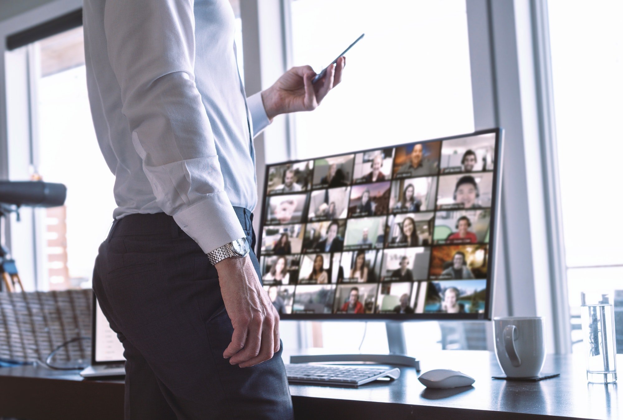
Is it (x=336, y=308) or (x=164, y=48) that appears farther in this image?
(x=336, y=308)

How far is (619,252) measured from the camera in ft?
5.64

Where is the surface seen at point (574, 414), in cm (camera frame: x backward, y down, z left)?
(-73, 26, -33)

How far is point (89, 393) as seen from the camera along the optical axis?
1.29 meters

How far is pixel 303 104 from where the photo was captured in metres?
1.30

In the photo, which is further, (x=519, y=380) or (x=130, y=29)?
(x=519, y=380)

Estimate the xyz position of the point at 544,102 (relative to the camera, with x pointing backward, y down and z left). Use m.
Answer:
(-1.78, -0.33, -0.71)

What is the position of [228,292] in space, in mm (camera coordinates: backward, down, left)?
(-754, 107, 107)

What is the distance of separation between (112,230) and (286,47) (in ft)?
5.43

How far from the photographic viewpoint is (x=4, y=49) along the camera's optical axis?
3.17 metres

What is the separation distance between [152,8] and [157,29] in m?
0.03

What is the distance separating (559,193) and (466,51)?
1.84 ft

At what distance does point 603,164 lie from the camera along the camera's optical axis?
1.74 metres

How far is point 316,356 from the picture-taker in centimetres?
136

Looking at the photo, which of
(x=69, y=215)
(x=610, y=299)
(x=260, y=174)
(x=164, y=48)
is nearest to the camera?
(x=164, y=48)

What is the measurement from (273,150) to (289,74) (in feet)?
3.19

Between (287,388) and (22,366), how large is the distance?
4.44 ft

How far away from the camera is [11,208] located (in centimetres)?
266

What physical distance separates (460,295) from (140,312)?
704 millimetres

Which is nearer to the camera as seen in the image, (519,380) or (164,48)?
(164,48)

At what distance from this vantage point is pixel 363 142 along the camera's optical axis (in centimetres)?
220

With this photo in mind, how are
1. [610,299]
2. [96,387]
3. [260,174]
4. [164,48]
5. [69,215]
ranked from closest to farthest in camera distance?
1. [164,48]
2. [610,299]
3. [96,387]
4. [260,174]
5. [69,215]

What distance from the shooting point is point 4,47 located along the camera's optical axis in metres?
3.17
